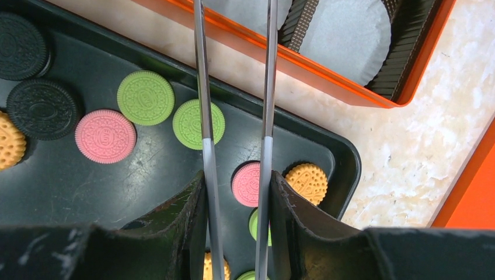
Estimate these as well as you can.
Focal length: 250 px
how far is the pink cookie seen at 105,131 away from the gripper tips
Use inches. Answer in JSON.

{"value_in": 5.0}

How far should the hand move laterally to line up with the orange cookie seen at 306,177 (inches)? Answer in JSON. Positive means right.

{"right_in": 2.5}

Compared with the jaws, is the black tray seen at 60,189 on the left or the right? Answer in JSON.

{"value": "left"}

Would lining up on the orange compartmented box seen at 418,17 mean heading right? Answer in JSON.

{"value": true}

Is the orange compartmented box seen at 418,17 beyond where the jaws end up after a 4 in advance along their pointing direction? Answer in JSON.

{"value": true}

Moving forward 0.47 in along where it's aimed, does the hand stay short of the black tray seen at 60,189? Answer in JSON.

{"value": true}

